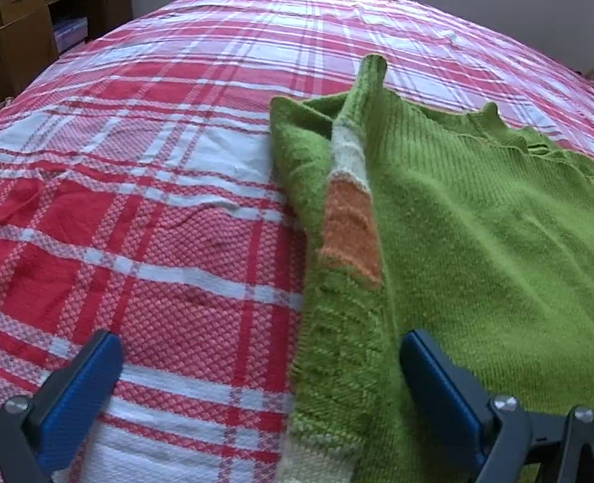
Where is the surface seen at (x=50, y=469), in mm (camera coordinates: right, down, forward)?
(-55, 54, 47)

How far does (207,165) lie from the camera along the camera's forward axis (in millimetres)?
152

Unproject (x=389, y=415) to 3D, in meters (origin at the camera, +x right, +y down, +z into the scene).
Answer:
(0.029, 0.052, 0.088)

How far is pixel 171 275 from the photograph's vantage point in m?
0.111

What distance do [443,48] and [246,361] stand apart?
1.834 ft

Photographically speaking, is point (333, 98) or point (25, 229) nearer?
point (25, 229)

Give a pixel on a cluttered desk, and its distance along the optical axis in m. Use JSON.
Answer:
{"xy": [28, 13], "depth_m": 0.732}

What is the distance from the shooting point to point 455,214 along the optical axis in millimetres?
138

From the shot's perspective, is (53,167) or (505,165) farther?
(505,165)

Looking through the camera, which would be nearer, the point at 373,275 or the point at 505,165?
the point at 373,275

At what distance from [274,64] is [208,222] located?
189 mm

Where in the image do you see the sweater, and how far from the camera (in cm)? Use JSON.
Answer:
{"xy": [502, 248], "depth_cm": 13.6}

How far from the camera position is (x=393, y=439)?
0.271 ft

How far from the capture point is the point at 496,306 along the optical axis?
0.369ft

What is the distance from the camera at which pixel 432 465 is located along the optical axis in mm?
80

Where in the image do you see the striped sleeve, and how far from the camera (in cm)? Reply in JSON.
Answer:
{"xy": [338, 302], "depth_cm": 9.5}

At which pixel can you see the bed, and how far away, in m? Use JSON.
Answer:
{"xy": [103, 193], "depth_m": 0.128}

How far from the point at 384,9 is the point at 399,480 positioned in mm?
838

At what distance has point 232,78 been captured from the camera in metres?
0.221

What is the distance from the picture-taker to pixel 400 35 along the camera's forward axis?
441 millimetres

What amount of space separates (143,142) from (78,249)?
74 millimetres
